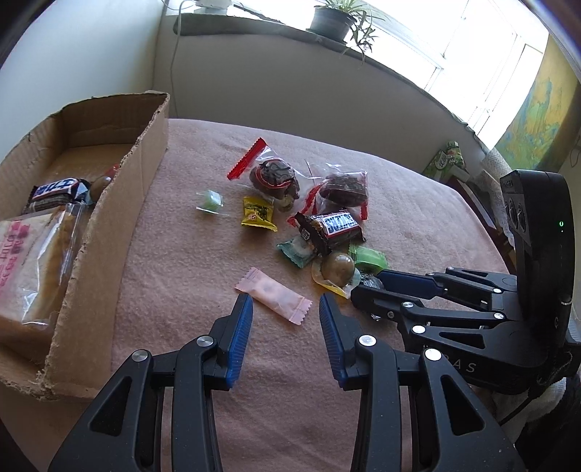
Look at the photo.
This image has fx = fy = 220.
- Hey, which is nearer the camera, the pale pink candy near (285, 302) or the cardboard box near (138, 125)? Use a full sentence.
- From the camera's viewpoint, the closer of the pale pink candy near (285, 302) and the cardboard box near (138, 125) is the pale pink candy.
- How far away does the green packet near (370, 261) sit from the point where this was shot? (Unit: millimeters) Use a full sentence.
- The z-distance from the camera to the green packet near (370, 261) is 186 mm.
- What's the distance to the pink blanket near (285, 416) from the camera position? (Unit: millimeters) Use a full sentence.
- The distance between the lens and the pink blanket near (285, 416) is 98 mm.
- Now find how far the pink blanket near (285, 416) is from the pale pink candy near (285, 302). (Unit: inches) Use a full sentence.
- Taking depth into account, the pale pink candy near (285, 302) and the pink blanket near (285, 416) are 2.9 in apart.
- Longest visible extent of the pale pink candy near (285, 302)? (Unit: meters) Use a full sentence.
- In the real world, the longest dimension of the pale pink candy near (285, 302) is about 0.048 m.
